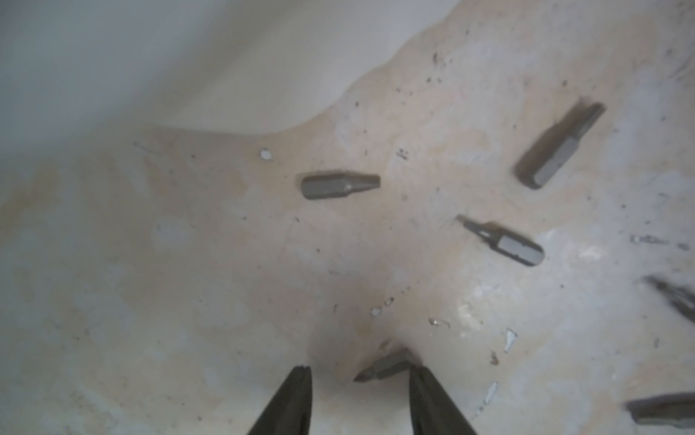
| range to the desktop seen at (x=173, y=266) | 3.8 inches. |
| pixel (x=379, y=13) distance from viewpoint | 2.8 inches. |
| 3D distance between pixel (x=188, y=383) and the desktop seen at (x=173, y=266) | 2.0 inches. |
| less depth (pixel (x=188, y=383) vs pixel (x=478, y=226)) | Pixel (x=478, y=226). |
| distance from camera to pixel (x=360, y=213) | 3.3 inches. |
